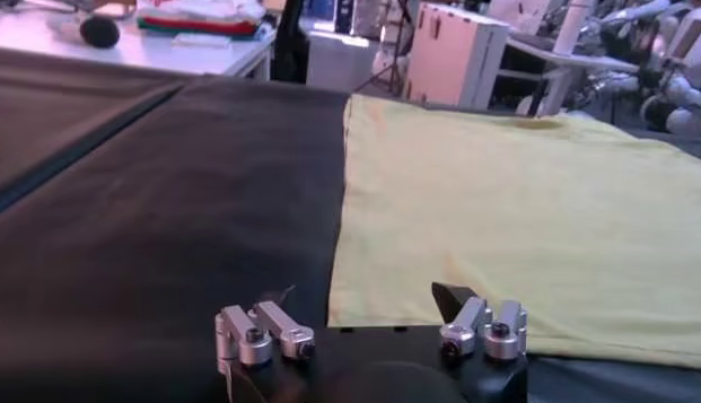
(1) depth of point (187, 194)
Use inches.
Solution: Approximately 13.4 in.
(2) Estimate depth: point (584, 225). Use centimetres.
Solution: Approximately 37.9 cm.
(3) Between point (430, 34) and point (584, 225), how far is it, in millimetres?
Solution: Approximately 1416 mm.
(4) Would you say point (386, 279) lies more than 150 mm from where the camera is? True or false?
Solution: True.
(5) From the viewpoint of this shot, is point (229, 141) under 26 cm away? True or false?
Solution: False.
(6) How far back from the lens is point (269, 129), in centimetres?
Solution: Approximately 48.5 cm.
